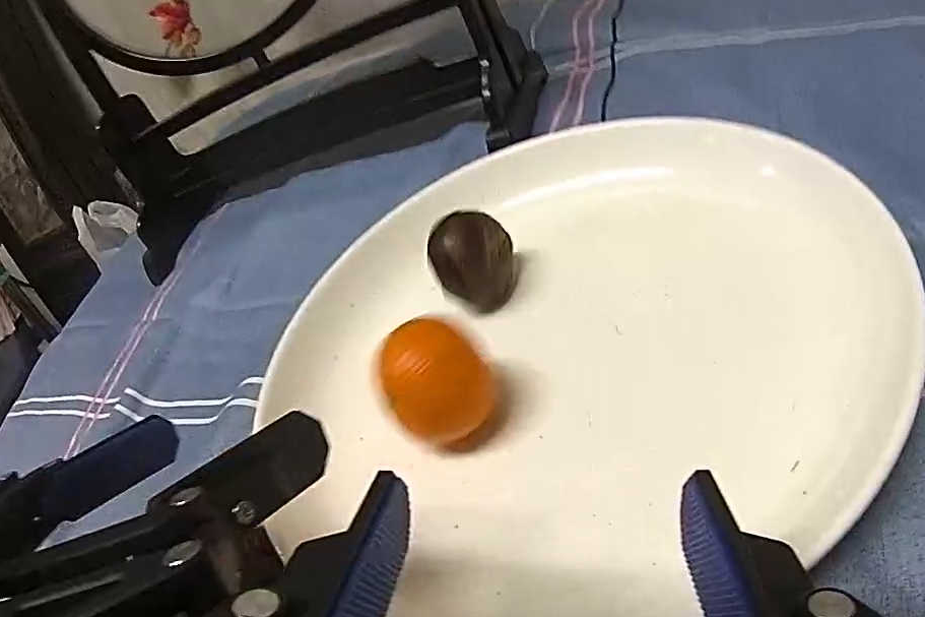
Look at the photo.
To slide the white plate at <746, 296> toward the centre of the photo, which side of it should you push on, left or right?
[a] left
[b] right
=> b
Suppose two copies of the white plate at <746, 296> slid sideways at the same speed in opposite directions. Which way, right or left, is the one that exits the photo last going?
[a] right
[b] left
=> b
